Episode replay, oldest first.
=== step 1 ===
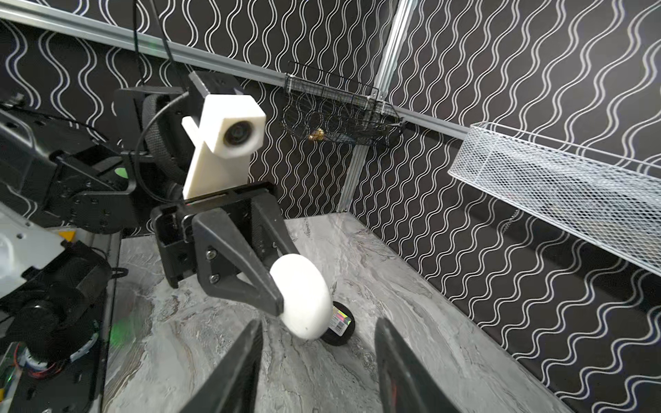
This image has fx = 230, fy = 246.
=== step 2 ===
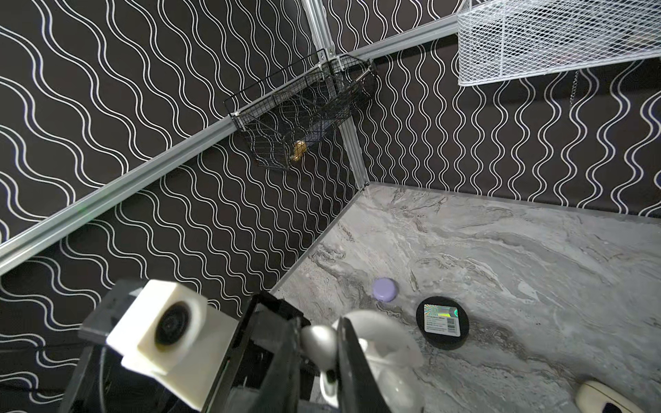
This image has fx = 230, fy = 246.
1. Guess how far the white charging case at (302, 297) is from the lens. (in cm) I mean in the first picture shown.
13.4 centimetres
